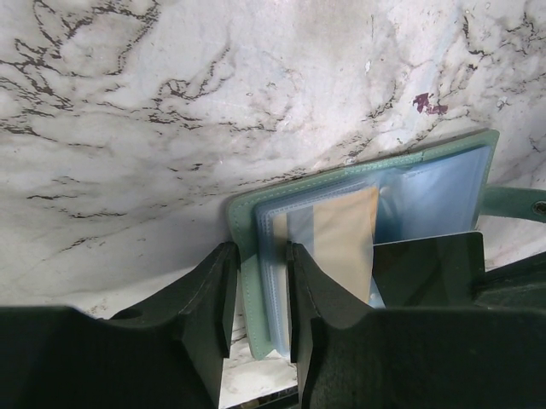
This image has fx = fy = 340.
Question: which of the gold-yellow flat card at (345,239) and the point at (164,14) does the camera see from farther away
Answer: the gold-yellow flat card at (345,239)

Question: how far apart the point at (144,141) and the glossy black rectangular card at (426,269)
[centimetres]
Answer: approximately 14.7 centimeters

Question: Estimate the true distance between the gold-yellow flat card at (345,239) and the point at (381,229). [centimetres]
Answer: approximately 2.4 centimeters

Question: In this image, which is closer: the point at (14,223) or the glossy black rectangular card at (426,269)?
Answer: the point at (14,223)

Question: Does the point at (304,296) lie farther from the camera than the point at (433,112)? Yes or no?
Answer: no

